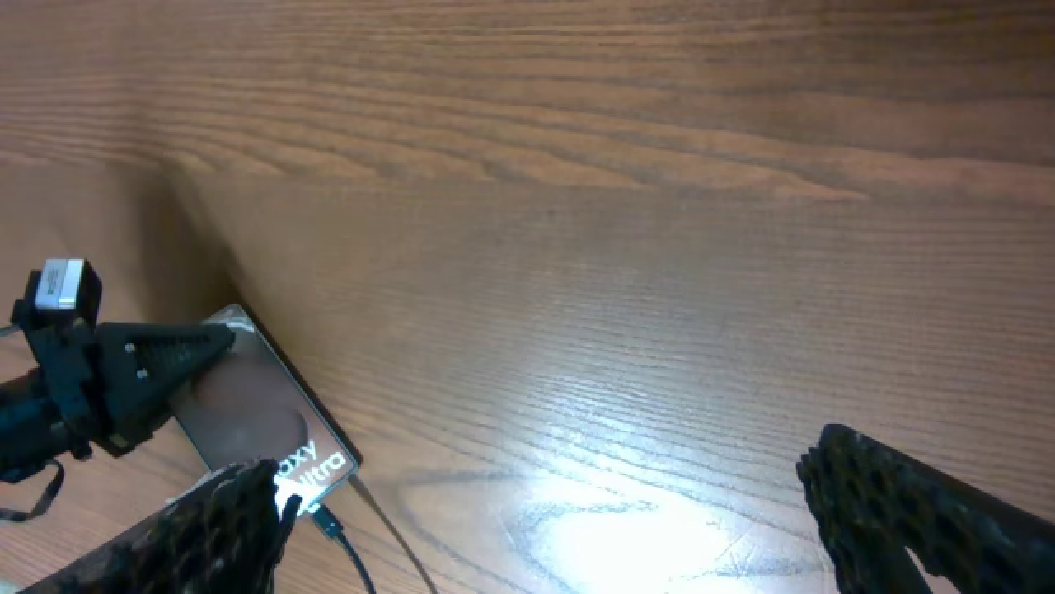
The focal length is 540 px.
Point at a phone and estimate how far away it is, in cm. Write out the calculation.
Pixel: (251, 411)
Edge pixels: (203, 460), (302, 380)
Size in pixels = sqrt((302 - 203)^2 + (460 - 380)^2) = 127 px
Physical size ≈ 8.7 cm
Depth = focal length * physical size / size in pixels = 540 * 8.7 / 127 = 37.0 cm
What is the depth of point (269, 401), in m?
0.39
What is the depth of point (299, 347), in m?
0.40
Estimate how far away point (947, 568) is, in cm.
6.4
